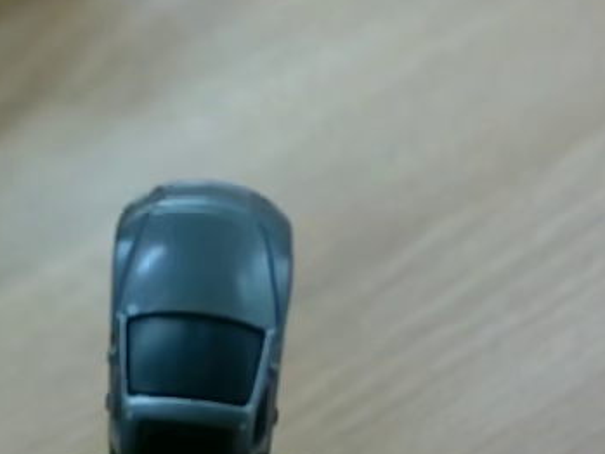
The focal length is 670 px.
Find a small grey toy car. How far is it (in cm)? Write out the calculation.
Location: (195, 375)
Edge pixels: (109, 380), (277, 388)
Apparent span = √((277 − 109)² + (388 − 380)²) = 168 px
Real span ≈ 2.4 cm
Depth = focal length × real span / apparent span = 670 × 2.4 / 168 = 9.6 cm
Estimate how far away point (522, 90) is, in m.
0.195
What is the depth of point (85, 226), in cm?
18.4
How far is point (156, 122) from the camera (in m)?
0.188
